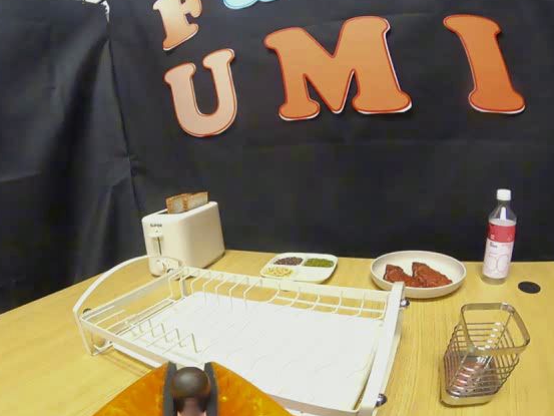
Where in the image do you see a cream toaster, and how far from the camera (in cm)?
[183,236], 66.0 cm

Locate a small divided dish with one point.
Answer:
(299, 265)

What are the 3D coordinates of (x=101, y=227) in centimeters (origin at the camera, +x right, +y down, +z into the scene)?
(-59.7, 7.0, 100.9)

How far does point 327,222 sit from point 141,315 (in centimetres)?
54.8

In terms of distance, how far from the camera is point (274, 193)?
3.024ft

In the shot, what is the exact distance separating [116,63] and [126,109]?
250 millimetres

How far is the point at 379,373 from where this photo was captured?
0.21 meters

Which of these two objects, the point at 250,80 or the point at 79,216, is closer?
the point at 250,80

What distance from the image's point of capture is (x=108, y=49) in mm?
1078

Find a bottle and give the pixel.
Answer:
(500, 236)

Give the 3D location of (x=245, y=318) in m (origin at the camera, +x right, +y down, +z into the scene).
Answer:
(-0.041, 0.191, 0.471)

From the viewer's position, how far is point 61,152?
91.8cm

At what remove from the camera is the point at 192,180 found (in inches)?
41.01

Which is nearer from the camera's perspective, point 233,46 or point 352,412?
point 352,412

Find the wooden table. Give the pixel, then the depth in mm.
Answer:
[18,358], 328 mm

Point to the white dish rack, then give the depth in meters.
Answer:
[238, 333], 0.432 meters

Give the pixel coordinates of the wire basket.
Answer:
(484, 353)

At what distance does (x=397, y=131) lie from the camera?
74.4 centimetres

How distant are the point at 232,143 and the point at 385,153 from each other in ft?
1.44

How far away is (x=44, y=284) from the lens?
0.85 m

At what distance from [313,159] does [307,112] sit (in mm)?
143

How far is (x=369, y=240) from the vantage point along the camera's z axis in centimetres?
82.3

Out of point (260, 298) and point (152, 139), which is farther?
point (152, 139)
